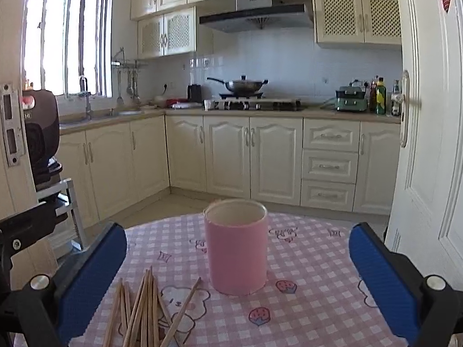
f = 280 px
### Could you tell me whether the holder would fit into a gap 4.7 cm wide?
no

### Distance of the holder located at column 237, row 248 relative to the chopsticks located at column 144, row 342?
15.1 cm

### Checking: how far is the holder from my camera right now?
29.6 cm

